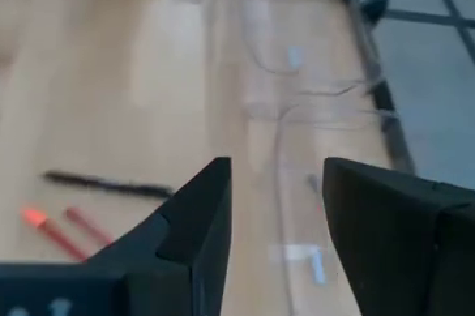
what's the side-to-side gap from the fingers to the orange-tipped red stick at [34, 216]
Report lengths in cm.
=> 20.7 left
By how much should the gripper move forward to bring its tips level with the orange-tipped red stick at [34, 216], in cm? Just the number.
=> 25.7
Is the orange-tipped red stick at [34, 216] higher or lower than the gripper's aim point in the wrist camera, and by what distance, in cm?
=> 19.2 down
